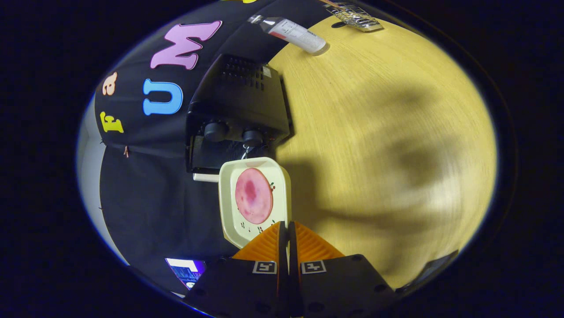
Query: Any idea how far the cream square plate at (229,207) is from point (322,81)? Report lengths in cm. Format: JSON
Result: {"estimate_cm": 30.8}
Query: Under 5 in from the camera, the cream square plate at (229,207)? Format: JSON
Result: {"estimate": false}
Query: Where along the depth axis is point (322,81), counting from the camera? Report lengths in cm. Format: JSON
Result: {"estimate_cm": 21.9}
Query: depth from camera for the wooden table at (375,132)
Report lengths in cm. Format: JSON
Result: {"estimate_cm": 15.0}
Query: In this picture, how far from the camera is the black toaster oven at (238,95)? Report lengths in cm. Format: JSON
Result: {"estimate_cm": 20.6}
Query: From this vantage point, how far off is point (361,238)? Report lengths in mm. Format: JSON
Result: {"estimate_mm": 153}
